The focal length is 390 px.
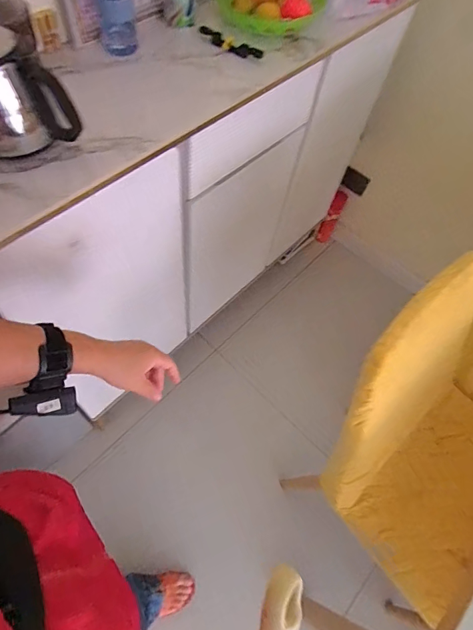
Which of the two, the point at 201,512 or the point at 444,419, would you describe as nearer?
the point at 444,419

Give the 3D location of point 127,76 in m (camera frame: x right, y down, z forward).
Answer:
(-0.207, -0.452, 0.695)

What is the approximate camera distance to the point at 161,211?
0.73 m

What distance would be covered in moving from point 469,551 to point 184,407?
869mm

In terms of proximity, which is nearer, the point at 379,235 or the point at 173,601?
the point at 173,601

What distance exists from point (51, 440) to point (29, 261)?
86.5 centimetres

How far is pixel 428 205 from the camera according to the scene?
5.310ft

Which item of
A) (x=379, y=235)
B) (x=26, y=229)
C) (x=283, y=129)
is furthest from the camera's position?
(x=379, y=235)

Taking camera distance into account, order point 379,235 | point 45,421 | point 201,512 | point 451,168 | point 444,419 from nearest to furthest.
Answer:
point 444,419
point 45,421
point 201,512
point 451,168
point 379,235

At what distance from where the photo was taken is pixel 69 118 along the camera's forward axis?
1.730ft

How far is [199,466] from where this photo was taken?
1.38 m

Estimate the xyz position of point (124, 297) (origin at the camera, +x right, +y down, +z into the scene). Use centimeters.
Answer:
(-23.5, -3.9, 80.4)

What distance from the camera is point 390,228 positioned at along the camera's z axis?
5.573ft

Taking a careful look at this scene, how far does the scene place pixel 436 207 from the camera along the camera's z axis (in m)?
1.62

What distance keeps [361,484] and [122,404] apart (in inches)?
30.36

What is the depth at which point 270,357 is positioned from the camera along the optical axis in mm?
1525

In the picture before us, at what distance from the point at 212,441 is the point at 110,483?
1.179 feet

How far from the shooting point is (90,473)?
128.9 centimetres

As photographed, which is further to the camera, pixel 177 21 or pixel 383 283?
pixel 383 283

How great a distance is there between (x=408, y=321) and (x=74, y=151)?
0.56m

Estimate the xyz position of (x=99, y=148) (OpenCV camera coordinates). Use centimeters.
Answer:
(-20.9, -25.4, 56.5)

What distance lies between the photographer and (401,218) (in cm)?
167.5

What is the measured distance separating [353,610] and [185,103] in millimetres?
1373
